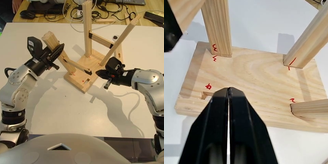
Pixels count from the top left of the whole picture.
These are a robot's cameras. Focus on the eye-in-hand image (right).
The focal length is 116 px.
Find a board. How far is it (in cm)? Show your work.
Pixel: (259, 80)
Opposite edges: (185, 77), (327, 97)
Span in pixels = sqrt((327 - 185)^2 + (97 - 77)^2) = 143 px
True span ≈ 23.1 cm
Depth = focal length * true span / span in pixels = 116 * 23.1 / 143 = 18.7 cm
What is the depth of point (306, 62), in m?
0.200
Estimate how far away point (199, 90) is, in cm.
17.7
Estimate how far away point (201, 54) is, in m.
0.208
